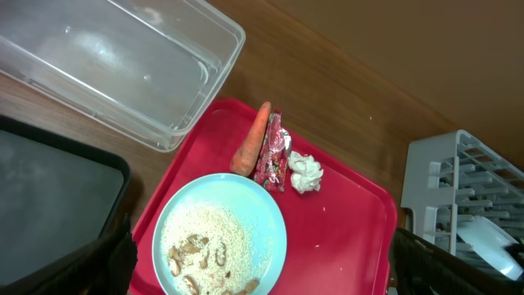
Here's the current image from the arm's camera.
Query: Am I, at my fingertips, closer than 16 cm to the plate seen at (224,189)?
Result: no
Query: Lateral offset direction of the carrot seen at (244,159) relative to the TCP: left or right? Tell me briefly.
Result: Left, no doubt.
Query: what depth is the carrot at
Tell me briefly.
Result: 38.5 cm from the camera.
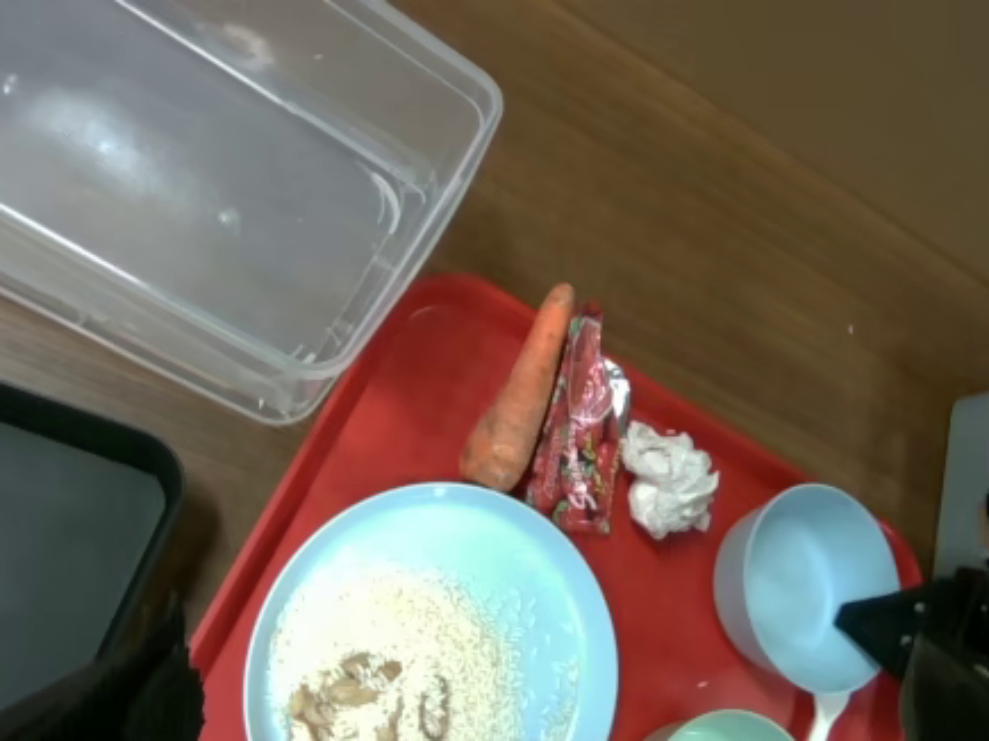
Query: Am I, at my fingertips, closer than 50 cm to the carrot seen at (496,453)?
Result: yes
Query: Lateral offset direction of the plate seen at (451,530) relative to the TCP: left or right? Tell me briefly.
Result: Left, no doubt.
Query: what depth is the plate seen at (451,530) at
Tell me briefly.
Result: 39.0 cm from the camera.
